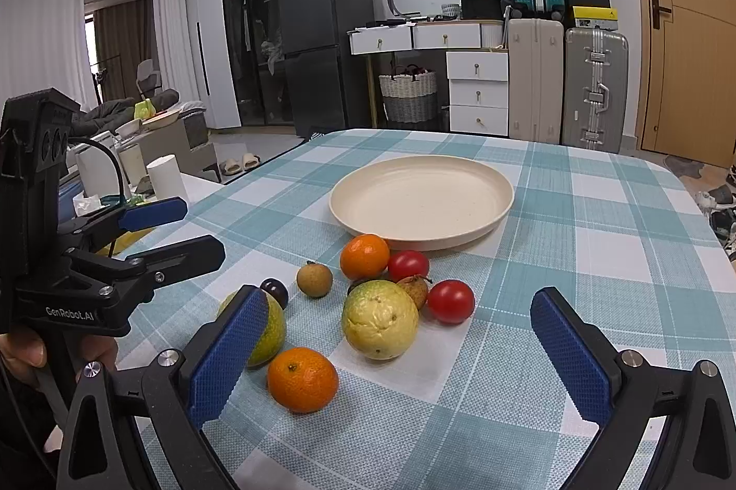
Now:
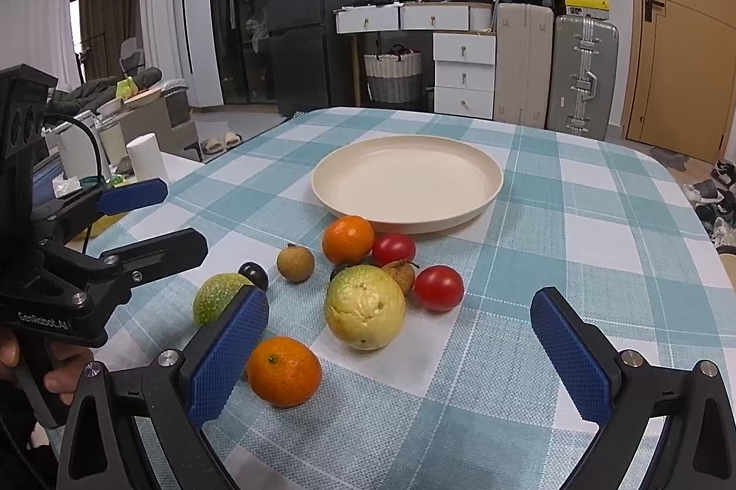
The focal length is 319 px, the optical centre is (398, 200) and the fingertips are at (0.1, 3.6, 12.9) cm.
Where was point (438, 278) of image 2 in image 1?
[450, 292]
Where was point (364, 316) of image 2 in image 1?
[378, 327]
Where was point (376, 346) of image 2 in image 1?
[390, 356]
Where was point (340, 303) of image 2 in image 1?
[356, 316]
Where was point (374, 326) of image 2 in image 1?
[388, 337]
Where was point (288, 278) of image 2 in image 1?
[308, 294]
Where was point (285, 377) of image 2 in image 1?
[302, 384]
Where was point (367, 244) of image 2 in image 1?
[383, 261]
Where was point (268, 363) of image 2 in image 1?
[287, 370]
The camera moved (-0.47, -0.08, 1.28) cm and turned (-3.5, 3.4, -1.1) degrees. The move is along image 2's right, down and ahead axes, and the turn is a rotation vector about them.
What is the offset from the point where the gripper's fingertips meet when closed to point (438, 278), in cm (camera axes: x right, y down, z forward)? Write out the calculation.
Same point in image 1: (450, 292)
Lens distortion: small
Corrected for the turn = (450, 292) rotated by (3.5, -3.4, 1.1) degrees = (429, 271)
Parallax in x = 429 - 438 = -9 px, too small to triangulate
Depth by eye ≈ 20.7 cm
Right of the camera ≈ 2.7 cm
Down from the camera ≈ 5.2 cm
Offset = (right, down, depth) - fingertips = (2.7, 5.2, 20.7) - (0.1, 3.6, 12.9) = (2.6, 1.6, 7.8) cm
Between the fingers? no
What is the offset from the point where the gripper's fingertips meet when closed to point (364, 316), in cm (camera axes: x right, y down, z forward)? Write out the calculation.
Same point in image 1: (378, 327)
Lens distortion: too large to triangulate
Depth by eye ≈ 16.8 cm
Right of the camera ≈ -1.9 cm
Down from the camera ≈ 6.4 cm
Offset = (right, down, depth) - fingertips = (-1.9, 6.4, 16.8) - (0.1, 3.6, 12.9) = (-2.0, 2.8, 3.9) cm
Between the fingers? no
